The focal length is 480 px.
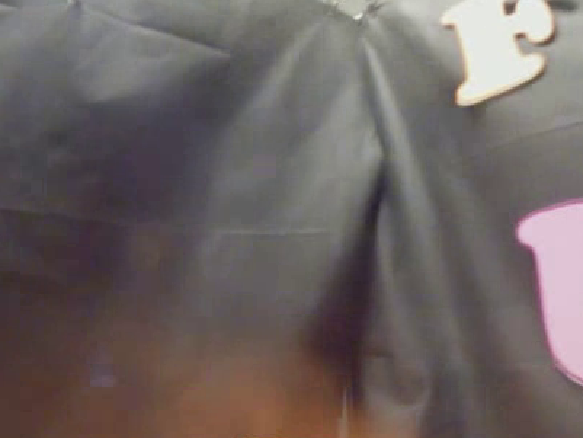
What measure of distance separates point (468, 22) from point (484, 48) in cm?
9.8

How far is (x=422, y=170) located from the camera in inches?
29.75

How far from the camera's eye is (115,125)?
2.085ft

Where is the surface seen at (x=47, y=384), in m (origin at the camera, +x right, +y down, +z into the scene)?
(-0.306, 0.190, 0.483)

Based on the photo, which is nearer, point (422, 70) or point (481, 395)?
point (481, 395)

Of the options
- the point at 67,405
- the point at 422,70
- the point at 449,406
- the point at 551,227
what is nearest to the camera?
the point at 67,405

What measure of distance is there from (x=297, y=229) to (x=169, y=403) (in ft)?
1.10

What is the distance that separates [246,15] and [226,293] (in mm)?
581

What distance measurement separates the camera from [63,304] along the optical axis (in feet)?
1.72

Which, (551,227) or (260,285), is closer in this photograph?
(551,227)

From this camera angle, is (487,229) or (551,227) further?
(487,229)

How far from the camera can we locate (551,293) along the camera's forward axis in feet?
1.77

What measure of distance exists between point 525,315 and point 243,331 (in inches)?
15.31

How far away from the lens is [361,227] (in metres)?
0.75

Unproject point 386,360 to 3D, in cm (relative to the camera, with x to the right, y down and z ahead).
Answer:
(14.1, 24.8, 69.2)

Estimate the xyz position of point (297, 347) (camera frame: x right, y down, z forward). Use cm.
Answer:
(0.4, 20.9, 66.9)

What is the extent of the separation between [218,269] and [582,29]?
687 mm

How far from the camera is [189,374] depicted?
1.919ft

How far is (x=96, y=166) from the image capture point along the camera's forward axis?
1.982 ft

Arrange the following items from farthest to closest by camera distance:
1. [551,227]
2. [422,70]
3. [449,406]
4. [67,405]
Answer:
[422,70]
[449,406]
[551,227]
[67,405]

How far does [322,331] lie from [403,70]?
57.9 centimetres

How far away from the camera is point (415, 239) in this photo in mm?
720

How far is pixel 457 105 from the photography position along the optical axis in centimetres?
75.3
